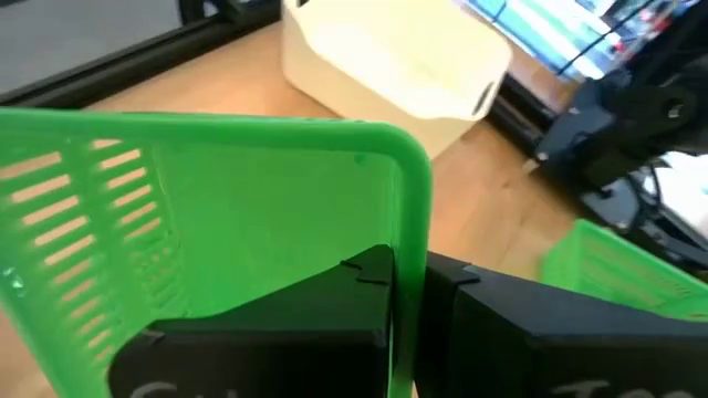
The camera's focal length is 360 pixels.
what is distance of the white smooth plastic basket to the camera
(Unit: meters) I'd say 0.453 metres.
